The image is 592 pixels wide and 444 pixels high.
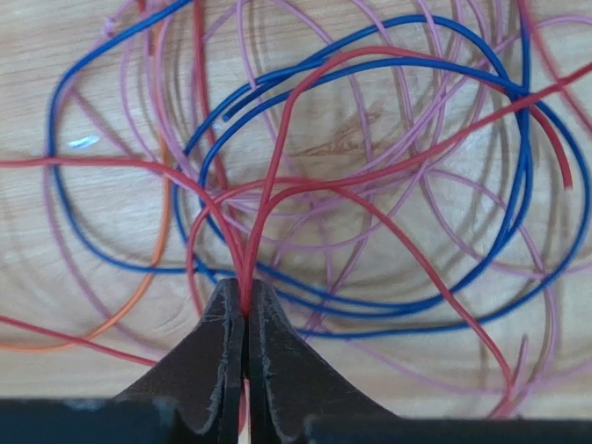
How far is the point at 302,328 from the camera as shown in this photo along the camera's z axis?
6.70 inches

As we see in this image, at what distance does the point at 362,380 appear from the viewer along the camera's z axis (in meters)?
0.17

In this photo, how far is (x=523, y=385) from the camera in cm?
17.2

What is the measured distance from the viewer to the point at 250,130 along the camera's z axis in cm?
15.4

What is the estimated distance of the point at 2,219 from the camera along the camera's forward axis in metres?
0.17

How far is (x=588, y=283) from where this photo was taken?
6.37 inches

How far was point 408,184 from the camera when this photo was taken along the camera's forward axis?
0.16 metres

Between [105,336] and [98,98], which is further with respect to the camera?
[105,336]

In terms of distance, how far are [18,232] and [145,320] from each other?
0.153 ft

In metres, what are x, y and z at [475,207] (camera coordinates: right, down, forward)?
(0.048, -0.004, 0.157)

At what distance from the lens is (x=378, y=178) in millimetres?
156

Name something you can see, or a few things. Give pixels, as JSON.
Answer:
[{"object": "cables", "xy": [249, 235]}]

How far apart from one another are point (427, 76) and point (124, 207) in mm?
90

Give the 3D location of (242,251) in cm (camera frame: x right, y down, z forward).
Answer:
(-1.6, 0.8, 16.2)

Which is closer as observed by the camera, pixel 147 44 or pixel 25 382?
pixel 147 44

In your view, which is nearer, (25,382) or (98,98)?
(98,98)

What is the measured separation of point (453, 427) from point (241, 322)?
0.271 feet

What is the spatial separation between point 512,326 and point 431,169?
0.05 metres
